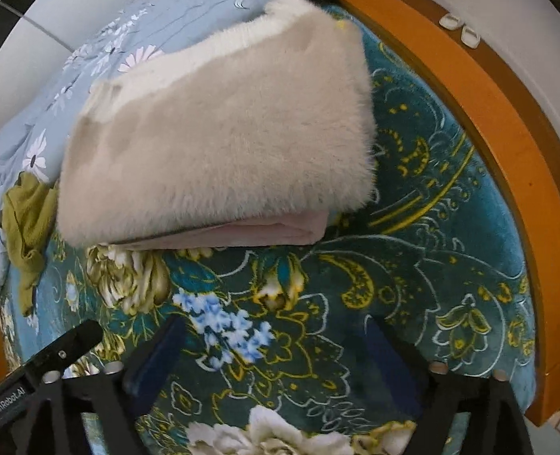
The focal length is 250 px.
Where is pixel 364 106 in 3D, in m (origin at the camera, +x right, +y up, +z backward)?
(0.061, 0.088, -0.155)

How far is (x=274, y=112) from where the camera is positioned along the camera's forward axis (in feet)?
0.506

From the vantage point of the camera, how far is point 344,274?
0.248 meters

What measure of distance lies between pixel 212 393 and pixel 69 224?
0.275 metres

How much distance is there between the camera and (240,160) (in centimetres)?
15.9

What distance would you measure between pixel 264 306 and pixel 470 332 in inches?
9.74

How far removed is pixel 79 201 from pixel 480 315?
47.4 centimetres

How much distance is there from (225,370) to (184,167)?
23.7cm

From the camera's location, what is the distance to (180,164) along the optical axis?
17.3cm

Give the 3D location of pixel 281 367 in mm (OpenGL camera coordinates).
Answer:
(2, -156, -245)

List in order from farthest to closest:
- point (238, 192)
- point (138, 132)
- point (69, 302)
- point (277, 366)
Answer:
point (69, 302), point (277, 366), point (138, 132), point (238, 192)

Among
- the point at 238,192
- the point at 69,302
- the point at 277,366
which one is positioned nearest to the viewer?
the point at 238,192

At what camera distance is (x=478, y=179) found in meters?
0.225

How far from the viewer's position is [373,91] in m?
0.274

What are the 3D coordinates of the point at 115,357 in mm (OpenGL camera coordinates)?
(-283, -218, -308)

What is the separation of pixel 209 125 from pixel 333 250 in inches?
6.79

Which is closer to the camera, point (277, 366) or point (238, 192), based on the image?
point (238, 192)

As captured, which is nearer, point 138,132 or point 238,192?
point 238,192

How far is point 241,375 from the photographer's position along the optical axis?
254 mm

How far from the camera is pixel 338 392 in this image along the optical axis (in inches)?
8.78

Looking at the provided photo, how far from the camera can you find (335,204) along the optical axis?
155mm

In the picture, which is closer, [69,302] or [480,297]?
[480,297]

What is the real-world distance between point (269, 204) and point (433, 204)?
0.194 meters
